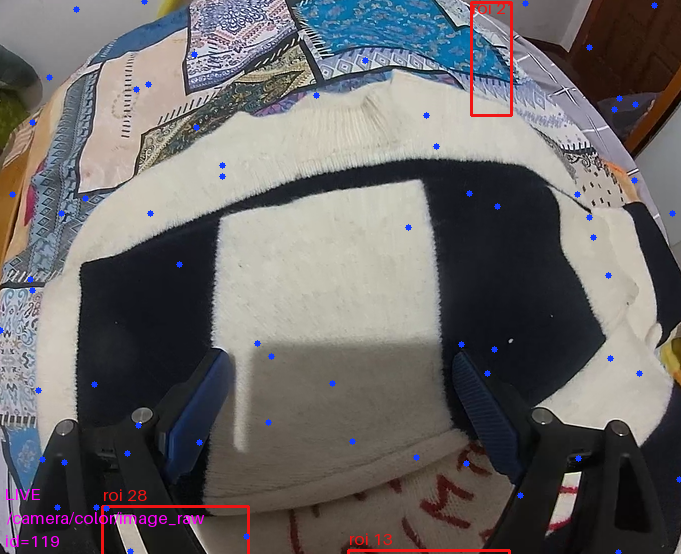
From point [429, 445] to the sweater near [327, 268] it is 0.081 m.
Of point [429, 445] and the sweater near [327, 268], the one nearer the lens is point [429, 445].
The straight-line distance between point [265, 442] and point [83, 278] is 0.146 m.
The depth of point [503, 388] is 0.081 m.
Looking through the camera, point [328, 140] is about 0.158 m away.
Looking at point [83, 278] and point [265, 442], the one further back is point [83, 278].
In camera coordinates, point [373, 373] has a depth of 0.112 m.
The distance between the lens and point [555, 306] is 0.124 m.
